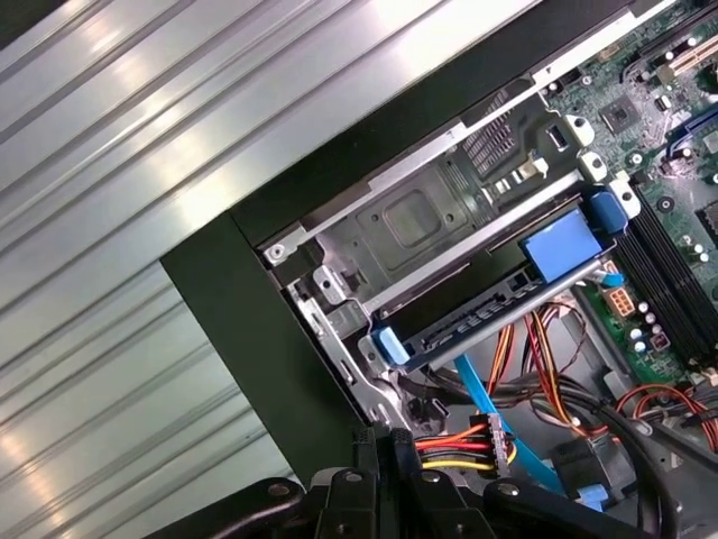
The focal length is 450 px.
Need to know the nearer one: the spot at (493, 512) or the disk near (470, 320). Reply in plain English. the spot at (493, 512)
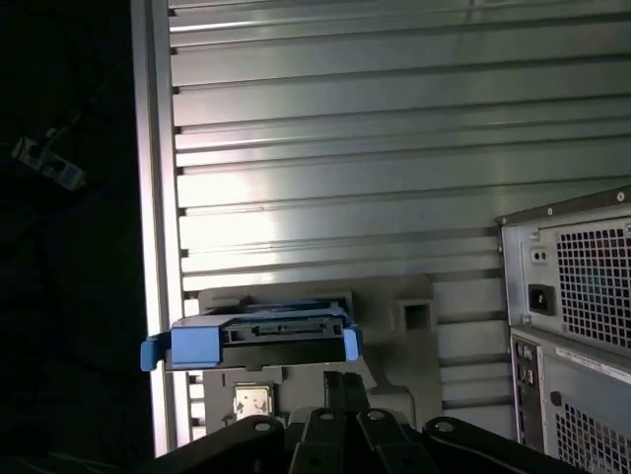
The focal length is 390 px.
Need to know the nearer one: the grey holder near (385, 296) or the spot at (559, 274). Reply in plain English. the spot at (559, 274)
